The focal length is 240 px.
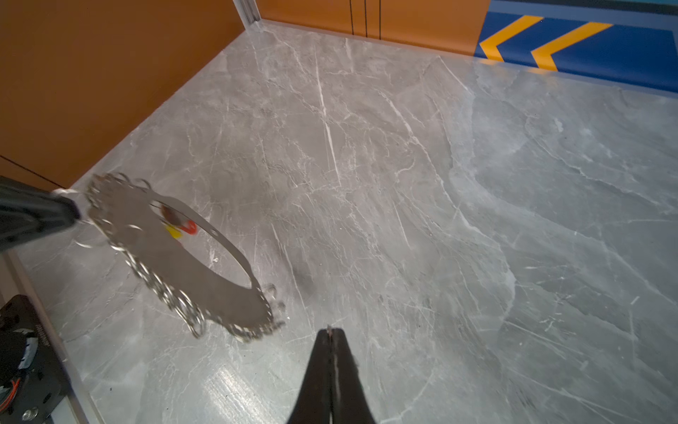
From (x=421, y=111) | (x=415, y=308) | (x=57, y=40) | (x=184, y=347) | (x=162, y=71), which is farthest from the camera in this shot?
(x=162, y=71)

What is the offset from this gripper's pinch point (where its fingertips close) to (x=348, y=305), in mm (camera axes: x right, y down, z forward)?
(21, 60, 184)

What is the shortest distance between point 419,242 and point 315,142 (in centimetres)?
22.7

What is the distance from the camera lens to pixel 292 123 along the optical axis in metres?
0.442

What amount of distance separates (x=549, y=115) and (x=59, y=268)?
794mm

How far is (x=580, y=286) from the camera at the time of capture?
0.805 feet

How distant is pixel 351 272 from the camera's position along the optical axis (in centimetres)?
29.6

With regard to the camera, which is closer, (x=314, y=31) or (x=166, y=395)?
(x=166, y=395)

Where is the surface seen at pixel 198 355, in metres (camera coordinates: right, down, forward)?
(-0.159, 0.169, 0.285)

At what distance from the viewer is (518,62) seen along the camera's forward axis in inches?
16.87

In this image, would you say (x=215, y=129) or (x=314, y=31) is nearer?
(x=215, y=129)

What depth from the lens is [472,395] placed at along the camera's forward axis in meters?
0.222

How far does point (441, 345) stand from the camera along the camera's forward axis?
244 millimetres

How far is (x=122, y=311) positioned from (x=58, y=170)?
1.292ft

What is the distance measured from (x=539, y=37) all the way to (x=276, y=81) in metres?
0.476

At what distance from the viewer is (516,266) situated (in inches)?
10.43

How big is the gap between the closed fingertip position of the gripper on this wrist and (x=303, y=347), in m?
0.202

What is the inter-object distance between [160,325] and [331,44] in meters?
0.582

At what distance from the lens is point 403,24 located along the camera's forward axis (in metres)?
0.495

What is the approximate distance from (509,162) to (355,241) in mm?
234

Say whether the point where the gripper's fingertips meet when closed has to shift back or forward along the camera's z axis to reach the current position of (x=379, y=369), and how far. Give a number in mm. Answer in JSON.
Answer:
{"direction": "forward", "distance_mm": 151}

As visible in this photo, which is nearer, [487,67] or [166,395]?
[166,395]

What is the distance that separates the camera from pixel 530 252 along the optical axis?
0.882 feet

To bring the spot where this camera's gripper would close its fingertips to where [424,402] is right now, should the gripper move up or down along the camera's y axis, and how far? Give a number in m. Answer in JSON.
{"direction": "down", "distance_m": 0.126}

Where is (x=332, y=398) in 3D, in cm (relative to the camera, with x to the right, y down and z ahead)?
(0.0, 4.8, 6.2)

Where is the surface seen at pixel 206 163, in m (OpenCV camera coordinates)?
(-0.229, -0.071, 0.437)

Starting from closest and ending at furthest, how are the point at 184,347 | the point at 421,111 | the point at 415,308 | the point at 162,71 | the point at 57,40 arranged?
the point at 415,308, the point at 184,347, the point at 421,111, the point at 57,40, the point at 162,71
